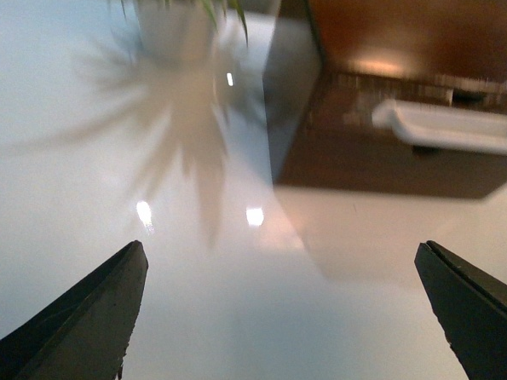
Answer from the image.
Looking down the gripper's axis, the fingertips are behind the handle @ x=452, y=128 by 11 in.
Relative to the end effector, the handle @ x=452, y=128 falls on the right.
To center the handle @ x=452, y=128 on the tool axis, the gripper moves 9 in right and 3 in down.
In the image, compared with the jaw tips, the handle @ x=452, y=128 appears higher.
